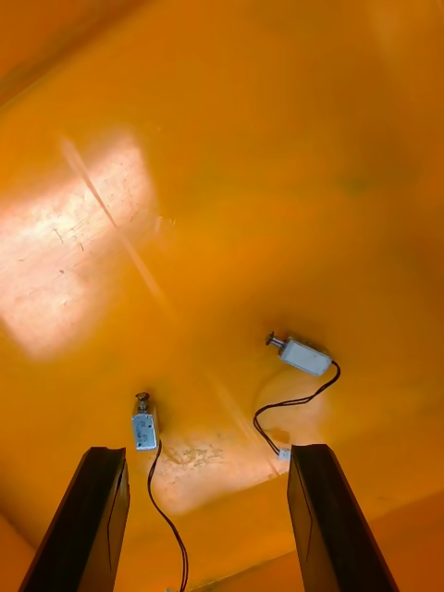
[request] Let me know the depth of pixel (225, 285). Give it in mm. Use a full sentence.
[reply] Measured from the camera, pixel (225, 285) is 164 mm away.
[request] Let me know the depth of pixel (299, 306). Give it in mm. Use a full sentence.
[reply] Measured from the camera, pixel (299, 306) is 166 mm away.
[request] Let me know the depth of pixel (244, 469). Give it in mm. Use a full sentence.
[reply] Measured from the camera, pixel (244, 469) is 191 mm away.
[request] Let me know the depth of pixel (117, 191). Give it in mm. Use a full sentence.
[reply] Measured from the camera, pixel (117, 191) is 155 mm away.
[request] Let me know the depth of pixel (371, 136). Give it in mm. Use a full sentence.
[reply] Measured from the camera, pixel (371, 136) is 145 mm away.
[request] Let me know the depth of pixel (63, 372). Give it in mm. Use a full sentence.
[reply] Measured from the camera, pixel (63, 372) is 179 mm away.
